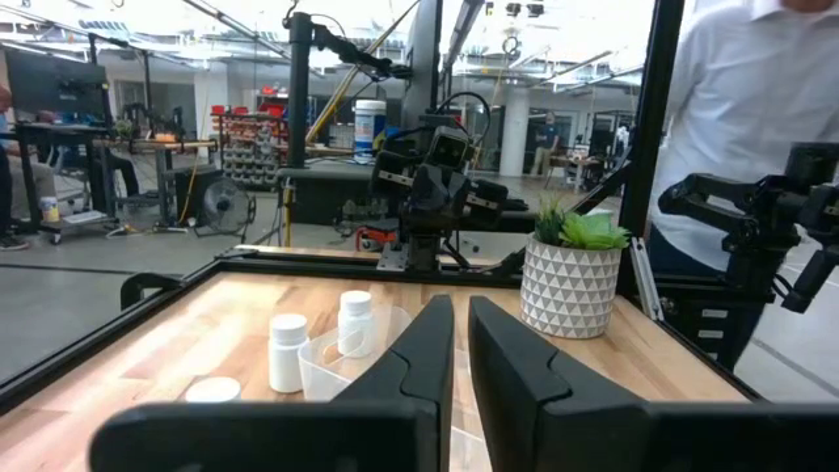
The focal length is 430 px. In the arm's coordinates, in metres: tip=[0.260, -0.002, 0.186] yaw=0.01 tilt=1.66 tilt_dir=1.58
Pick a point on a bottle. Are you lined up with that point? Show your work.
Bottle: pixel (290, 338)
Going straight down, the gripper lands: below the picture
Offset right in the picture ≈ -0.132 m
Offset up in the picture ≈ 0.285 m
Picture right, in the arm's axes = (cos(yaw), sin(yaw)) = (cos(0.01), sin(0.01)) = (1.000, 0.010)
Picture up, in the arm's axes = (-sin(yaw), cos(yaw)) = (-0.010, 1.000)
Move = offset right × picture right + offset up × picture up = -0.132 × (1.000, 0.010) + 0.285 × (-0.010, 1.000) = (-0.135, 0.284) m
Target = tip + move = (0.260, -0.002) + (-0.135, 0.284) = (0.125, 0.282) m
Distance to move = √((-0.135)² + 0.284²) = 0.314 m
Lined up (within 0.02 m)? 0.314 ≥ 0.02, so no
